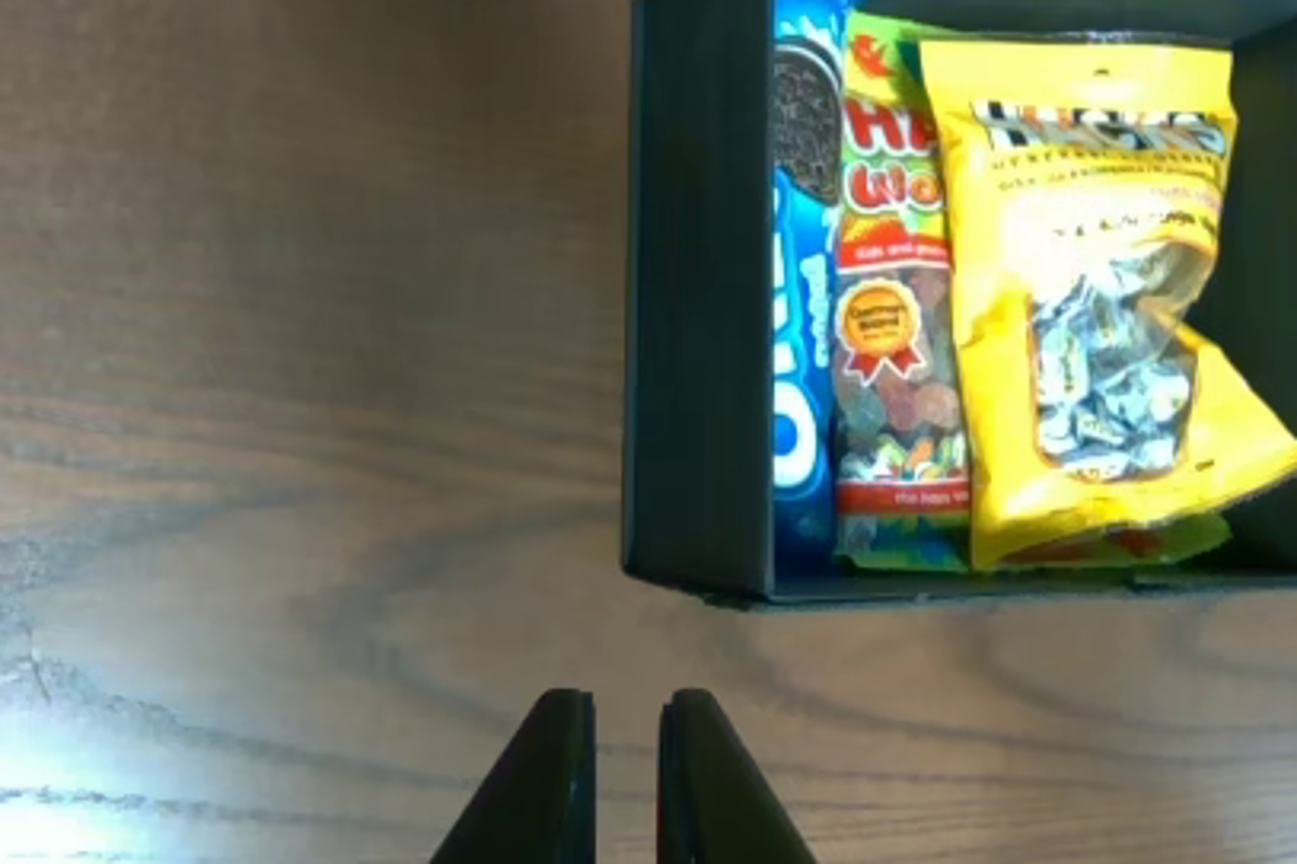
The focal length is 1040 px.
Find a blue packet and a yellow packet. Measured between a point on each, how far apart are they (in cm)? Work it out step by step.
Blue packet: at (807, 103), depth ≈ 29.1 cm
Yellow packet: at (1126, 432), depth ≈ 30.6 cm
Gap across the image ≈ 13.5 cm
Depth gap = 30.6 − 29.1 = 1.5 cm
Distance = √(gap across the image² + depth gap²) = √(13.5² + 1.5²) = 13.6 cm
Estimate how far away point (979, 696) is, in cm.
35.2
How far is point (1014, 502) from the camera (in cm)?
30.1
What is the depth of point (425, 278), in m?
0.294
